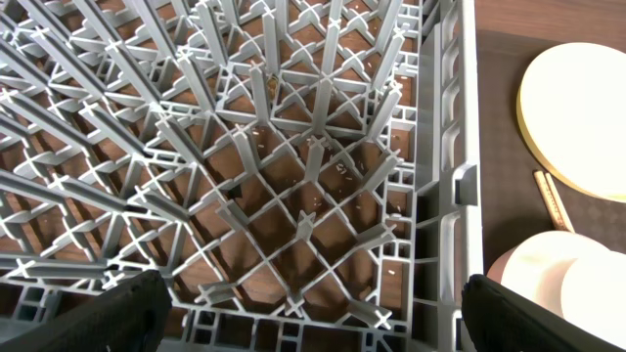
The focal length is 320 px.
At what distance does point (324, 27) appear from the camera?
0.349 m

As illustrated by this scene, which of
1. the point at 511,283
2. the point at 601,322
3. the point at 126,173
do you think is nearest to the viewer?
the point at 601,322

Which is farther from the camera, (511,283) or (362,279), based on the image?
(362,279)

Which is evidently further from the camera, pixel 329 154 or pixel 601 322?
pixel 329 154

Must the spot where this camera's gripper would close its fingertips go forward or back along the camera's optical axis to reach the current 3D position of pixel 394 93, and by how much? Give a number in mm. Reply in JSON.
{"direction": "forward", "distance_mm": 142}

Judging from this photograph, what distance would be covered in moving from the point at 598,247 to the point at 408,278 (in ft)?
0.490

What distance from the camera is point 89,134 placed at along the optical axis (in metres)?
0.290

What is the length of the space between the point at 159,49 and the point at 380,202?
0.259 meters

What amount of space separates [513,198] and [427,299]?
0.474 feet

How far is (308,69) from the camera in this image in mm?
331

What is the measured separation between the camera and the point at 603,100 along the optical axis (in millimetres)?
353

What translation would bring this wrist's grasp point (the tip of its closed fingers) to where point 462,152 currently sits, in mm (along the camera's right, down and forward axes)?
(105, -51, 130)

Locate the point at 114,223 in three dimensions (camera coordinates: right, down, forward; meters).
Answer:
(-0.169, 0.040, 0.266)

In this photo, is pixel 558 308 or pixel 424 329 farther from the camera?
pixel 424 329

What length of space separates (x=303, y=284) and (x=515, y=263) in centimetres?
16.8

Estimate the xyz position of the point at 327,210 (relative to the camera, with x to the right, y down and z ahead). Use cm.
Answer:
(1.1, 3.1, 28.8)

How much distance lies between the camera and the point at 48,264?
0.220 meters

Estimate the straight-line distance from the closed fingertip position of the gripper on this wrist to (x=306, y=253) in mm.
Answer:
185

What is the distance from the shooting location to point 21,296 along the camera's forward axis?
0.822ft

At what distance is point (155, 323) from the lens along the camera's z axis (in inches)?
3.55

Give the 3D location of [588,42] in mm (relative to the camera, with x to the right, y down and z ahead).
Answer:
(336, -165, 388)

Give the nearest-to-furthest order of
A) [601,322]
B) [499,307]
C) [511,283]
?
[499,307], [601,322], [511,283]

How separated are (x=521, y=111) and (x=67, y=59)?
0.416m

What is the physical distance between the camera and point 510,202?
1.012 feet

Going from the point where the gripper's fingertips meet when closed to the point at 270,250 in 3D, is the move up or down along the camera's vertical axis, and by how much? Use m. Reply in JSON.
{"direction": "down", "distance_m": 0.031}

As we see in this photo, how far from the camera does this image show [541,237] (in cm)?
25.1

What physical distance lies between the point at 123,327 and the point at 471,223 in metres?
0.194
